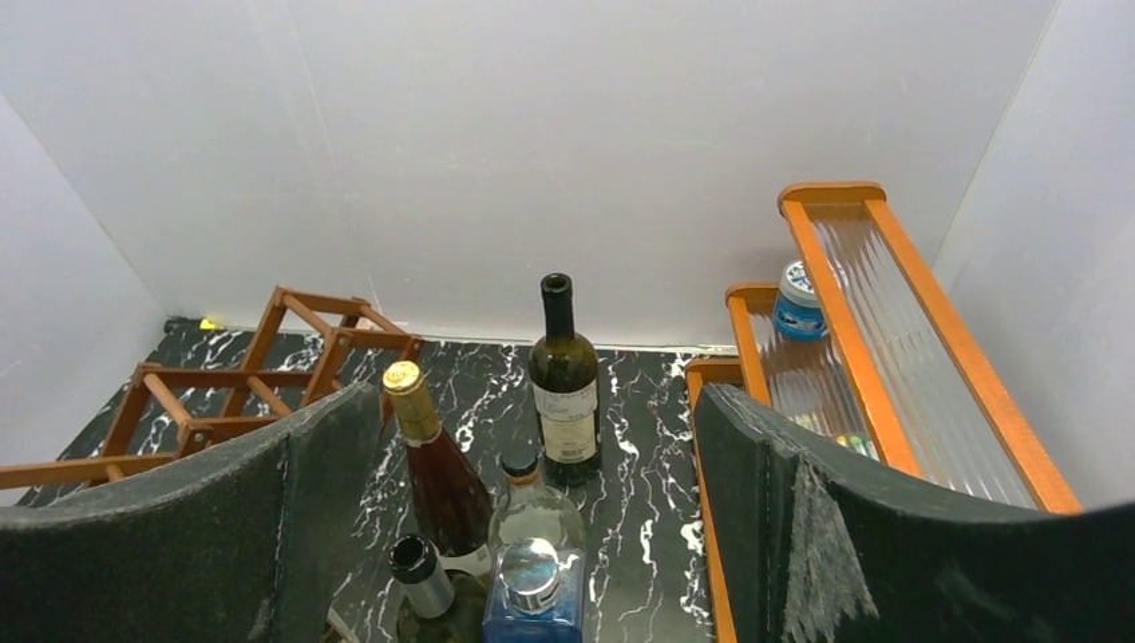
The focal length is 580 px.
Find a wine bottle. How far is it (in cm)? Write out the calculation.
Pixel: (565, 361)
Opposite edges: (532, 380), (596, 378)
Span in pixels = sqrt((596 - 532)^2 + (380 - 378)^2) = 64 px
Physical span: about 6.7 cm
Distance from the camera = focal length * physical span / span in pixels = 580 * 6.7 / 64 = 60.7 cm
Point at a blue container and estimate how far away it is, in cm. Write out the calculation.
Pixel: (798, 315)
Opposite edges: (782, 274), (806, 341)
Span in pixels = sqrt((806 - 782)^2 + (341 - 274)^2) = 71 px
Physical span: about 8.2 cm
Distance from the camera = focal length * physical span / span in pixels = 580 * 8.2 / 71 = 67.0 cm
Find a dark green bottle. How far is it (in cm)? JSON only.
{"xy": [443, 602], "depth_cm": 38.9}
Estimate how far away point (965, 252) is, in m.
0.668
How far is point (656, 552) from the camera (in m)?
0.648
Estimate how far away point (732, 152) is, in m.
0.688
